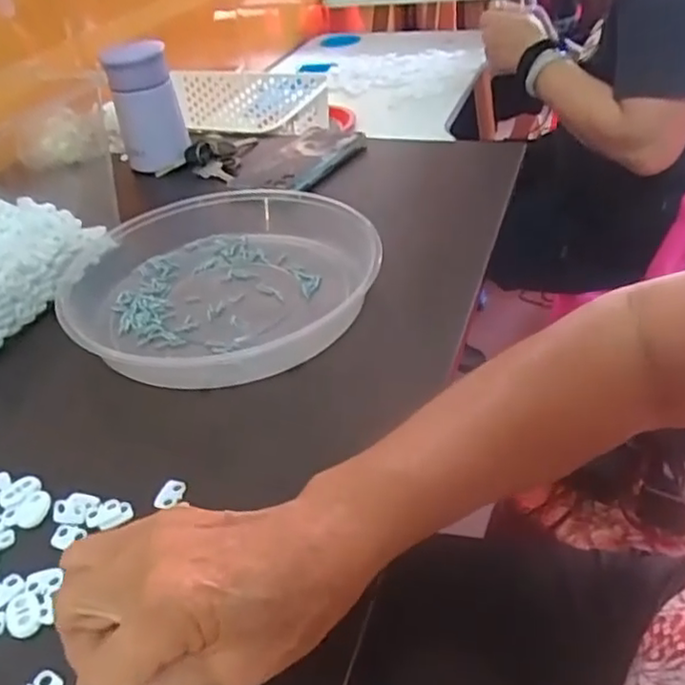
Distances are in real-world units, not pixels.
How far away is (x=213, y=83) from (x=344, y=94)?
32.0cm

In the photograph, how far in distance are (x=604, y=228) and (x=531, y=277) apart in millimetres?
126

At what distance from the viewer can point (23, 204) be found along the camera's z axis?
641 mm

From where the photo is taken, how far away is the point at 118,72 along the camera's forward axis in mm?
710

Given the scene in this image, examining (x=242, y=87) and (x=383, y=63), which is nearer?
(x=242, y=87)

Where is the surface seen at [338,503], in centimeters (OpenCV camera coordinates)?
(-0.2, 6.6, 27.1)

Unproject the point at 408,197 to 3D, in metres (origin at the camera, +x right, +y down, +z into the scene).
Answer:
(0.068, -0.149, 0.676)

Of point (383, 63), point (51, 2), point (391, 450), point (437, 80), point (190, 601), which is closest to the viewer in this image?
point (190, 601)

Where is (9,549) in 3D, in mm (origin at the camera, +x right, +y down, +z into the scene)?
(-176, 109, 348)

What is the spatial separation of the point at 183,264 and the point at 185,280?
0.081 feet

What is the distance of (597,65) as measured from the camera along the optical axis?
0.935m

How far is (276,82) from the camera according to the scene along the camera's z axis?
1003 mm

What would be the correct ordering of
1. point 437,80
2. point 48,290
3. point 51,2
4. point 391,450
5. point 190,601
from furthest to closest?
point 437,80 > point 51,2 > point 48,290 > point 391,450 > point 190,601

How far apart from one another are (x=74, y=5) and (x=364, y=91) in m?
0.529

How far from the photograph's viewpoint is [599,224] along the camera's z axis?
996 mm

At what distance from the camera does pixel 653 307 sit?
0.307 metres

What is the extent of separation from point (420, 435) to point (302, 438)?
0.164 m

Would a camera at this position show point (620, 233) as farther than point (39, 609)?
Yes

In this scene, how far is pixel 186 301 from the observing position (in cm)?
52.1

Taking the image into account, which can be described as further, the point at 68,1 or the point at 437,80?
the point at 437,80

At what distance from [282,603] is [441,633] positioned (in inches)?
13.12

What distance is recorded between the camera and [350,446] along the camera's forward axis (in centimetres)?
45.8

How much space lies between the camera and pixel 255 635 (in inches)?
9.41
